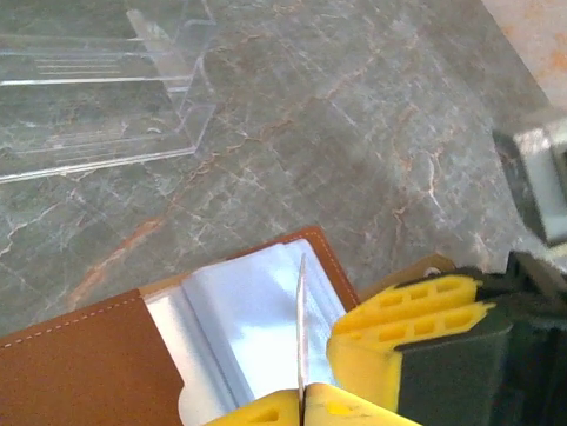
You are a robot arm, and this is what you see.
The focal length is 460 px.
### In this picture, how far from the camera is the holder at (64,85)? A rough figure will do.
That's 21 cm.

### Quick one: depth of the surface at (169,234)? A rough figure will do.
Somewhere near 20 cm.

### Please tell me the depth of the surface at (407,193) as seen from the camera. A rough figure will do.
About 31 cm.

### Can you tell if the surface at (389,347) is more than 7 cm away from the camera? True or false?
true

